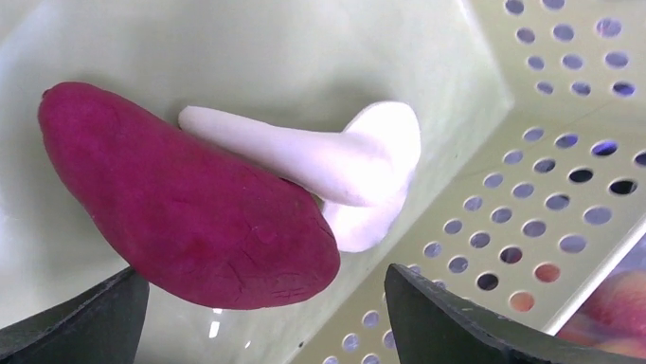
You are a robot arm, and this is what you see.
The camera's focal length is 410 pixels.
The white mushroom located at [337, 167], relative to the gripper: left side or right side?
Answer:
Right!
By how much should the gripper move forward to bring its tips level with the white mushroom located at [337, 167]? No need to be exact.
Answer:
It's 2 centimetres.
